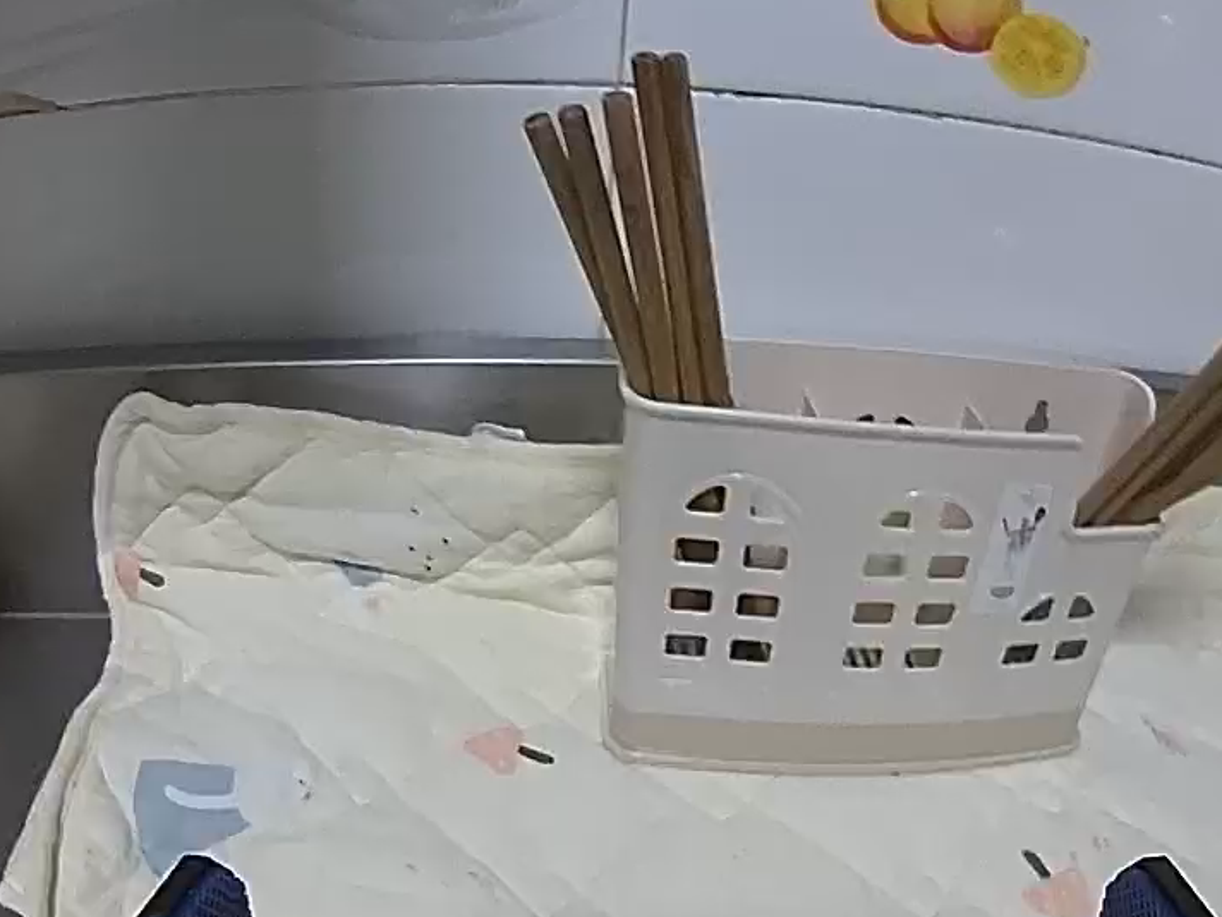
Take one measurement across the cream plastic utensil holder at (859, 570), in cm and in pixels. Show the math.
Actual size ≈ 15.5 cm
Edges: (872, 770), (898, 352)
Size in the image = √((898 - 872)² + (770 - 352)²) = 419 px
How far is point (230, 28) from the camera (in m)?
0.347
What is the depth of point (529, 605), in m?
0.437
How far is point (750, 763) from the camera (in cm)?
38.5
